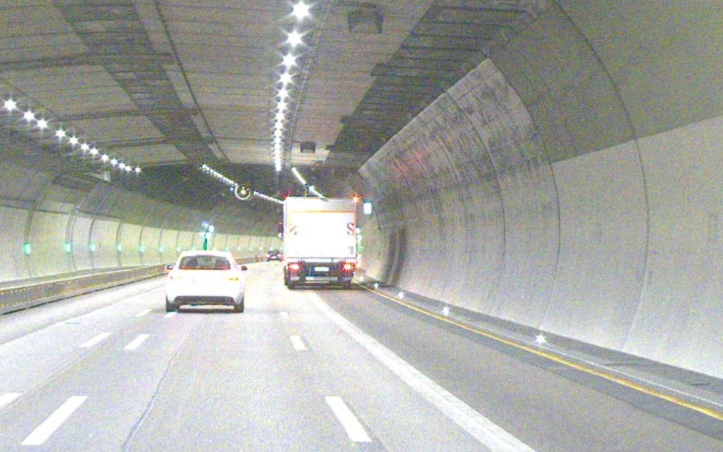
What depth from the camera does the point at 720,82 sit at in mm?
29699

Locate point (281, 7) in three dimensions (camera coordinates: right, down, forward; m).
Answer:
(-1.26, -3.41, 40.14)

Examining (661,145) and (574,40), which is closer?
(661,145)

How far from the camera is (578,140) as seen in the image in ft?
143

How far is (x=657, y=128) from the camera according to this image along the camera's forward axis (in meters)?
35.1

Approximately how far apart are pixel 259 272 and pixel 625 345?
22.6m

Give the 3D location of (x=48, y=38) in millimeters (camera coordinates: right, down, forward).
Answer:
(-5673, -3365, 46016)

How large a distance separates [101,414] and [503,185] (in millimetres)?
37612

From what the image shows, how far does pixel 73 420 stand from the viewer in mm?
21524

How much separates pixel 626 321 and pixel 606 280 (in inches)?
136

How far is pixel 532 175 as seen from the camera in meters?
52.5

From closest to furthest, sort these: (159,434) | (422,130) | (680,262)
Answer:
(159,434), (680,262), (422,130)

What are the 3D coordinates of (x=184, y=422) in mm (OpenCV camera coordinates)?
(-1502, 1652, 21454)

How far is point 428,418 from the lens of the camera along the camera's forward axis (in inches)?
880

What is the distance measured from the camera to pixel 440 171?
7776 cm

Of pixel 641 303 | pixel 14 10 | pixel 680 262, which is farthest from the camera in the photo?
pixel 14 10

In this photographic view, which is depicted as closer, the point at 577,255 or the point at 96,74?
the point at 577,255

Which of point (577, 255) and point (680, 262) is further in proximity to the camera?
point (577, 255)

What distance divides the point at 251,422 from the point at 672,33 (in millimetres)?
11400

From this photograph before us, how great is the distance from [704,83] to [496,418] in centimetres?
943

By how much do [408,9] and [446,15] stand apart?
64 centimetres

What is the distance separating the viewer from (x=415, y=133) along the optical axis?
77.0 m

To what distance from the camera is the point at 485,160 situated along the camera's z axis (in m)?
62.3
